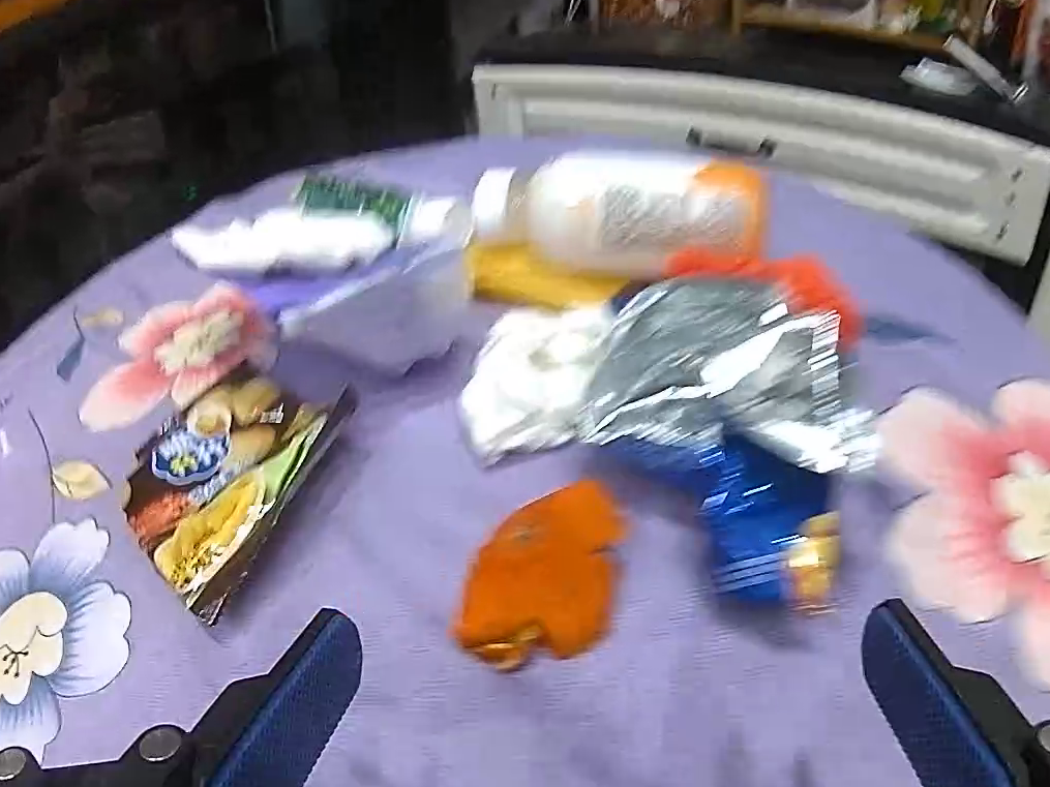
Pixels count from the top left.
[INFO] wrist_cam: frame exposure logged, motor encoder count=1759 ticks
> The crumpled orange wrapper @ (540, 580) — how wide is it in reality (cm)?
roughly 4.4 centimeters
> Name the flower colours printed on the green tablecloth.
The tablecloth is purple, with pink and pale blue flowers.
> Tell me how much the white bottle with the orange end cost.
I can't tell what the bottle cost from a photo.
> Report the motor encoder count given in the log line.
The motor encoder count is 1759 ticks.
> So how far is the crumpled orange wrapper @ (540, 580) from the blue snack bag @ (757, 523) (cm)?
Around 6.5 centimeters.
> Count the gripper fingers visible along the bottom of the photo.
There are two gripper fingers.
